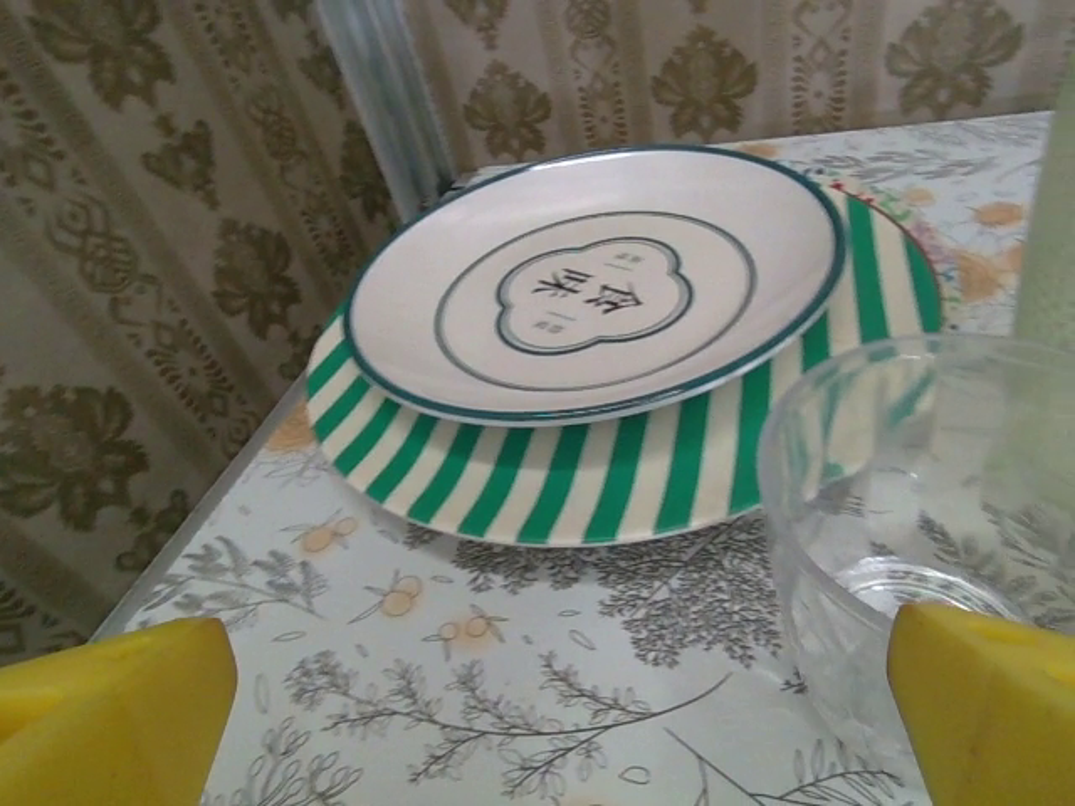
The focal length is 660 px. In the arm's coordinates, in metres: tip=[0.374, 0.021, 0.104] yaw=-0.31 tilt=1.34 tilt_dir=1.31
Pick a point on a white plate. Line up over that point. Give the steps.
White plate: at (597, 276)
Where the gripper would land: below the image
Error right in the image ≈ 0.010 m
Error up in the image ≈ 0.204 m
Image right, in the arm's axes = (cos(yaw), sin(yaw)) = (cos(-0.31), sin(-0.31)) = (0.952, -0.305)
Image up, in the arm's axes = (-sin(yaw), cos(yaw)) = (0.305, 0.952)
Move = error right * image right + error up * image up = 0.010 * (0.952, -0.305) + 0.204 * (0.305, 0.952) = (0.072, 0.191) m
New position = tip + move = (0.374, 0.021) + (0.072, 0.191) = (0.446, 0.212) m
Distance to move = sqrt(0.072^2 + 0.191^2) = 0.204 m
Lined up to begin with (within 0.02 m)? 0.204 >= 0.02, so no
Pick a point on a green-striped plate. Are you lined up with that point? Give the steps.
Green-striped plate: at (672, 464)
Where the gripper would land: below the image
Error right in the image ≈ 0.025 m
Error up in the image ≈ 0.095 m
Image right, in the arm's axes = (cos(yaw), sin(yaw)) = (cos(-0.31), sin(-0.31)) = (0.952, -0.305)
Image up, in the arm's axes = (-sin(yaw), cos(yaw)) = (0.305, 0.952)
Move = error right * image right + error up * image up = 0.025 * (0.952, -0.305) + 0.095 * (0.305, 0.952) = (0.053, 0.083) m
New position = tip + move = (0.374, 0.021) + (0.053, 0.083) = (0.427, 0.104) m
Distance to move = sqrt(0.053^2 + 0.083^2) = 0.098 m
Lined up (within 0.02 m)? 0.098 >= 0.02, so no
